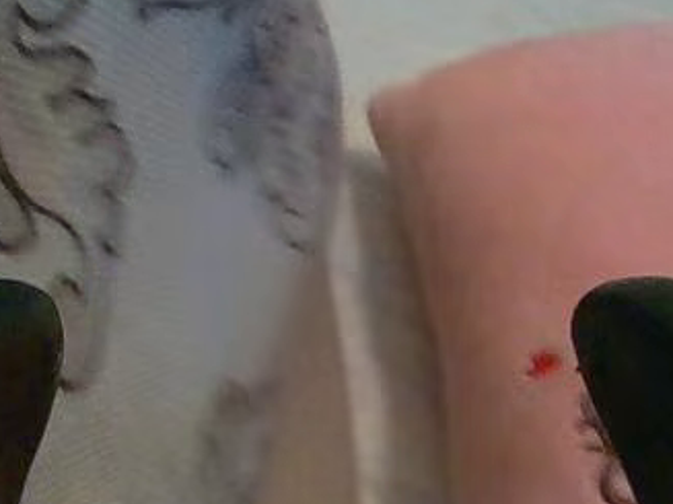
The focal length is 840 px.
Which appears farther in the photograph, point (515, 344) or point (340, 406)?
point (340, 406)

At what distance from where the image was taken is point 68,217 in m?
0.13

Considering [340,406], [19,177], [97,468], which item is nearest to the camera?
[19,177]

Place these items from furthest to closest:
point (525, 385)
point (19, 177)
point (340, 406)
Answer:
point (340, 406) > point (525, 385) > point (19, 177)

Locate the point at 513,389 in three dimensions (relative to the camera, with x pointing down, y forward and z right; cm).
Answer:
(4.1, 25.6, 5.2)

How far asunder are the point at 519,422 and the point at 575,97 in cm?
15.4

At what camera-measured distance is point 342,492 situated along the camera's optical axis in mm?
310

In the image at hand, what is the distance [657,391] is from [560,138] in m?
0.25

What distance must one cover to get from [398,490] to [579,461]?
0.11 metres

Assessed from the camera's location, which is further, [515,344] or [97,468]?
[515,344]

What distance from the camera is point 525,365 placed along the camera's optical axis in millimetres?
257

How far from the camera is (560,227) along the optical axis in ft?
0.95

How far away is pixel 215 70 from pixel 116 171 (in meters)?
0.05

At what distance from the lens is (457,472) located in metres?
0.27

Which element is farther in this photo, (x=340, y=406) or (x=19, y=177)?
(x=340, y=406)

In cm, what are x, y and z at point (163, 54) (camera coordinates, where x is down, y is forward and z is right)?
(-3.6, 15.1, -3.2)

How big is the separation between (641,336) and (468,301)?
20.3 cm

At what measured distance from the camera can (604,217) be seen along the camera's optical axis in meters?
0.29

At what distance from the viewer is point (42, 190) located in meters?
0.12

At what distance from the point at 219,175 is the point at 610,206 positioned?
0.497 feet

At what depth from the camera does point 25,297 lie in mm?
87

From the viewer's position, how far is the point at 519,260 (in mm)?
286

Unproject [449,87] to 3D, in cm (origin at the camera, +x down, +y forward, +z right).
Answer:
(-7.5, 39.0, 5.1)
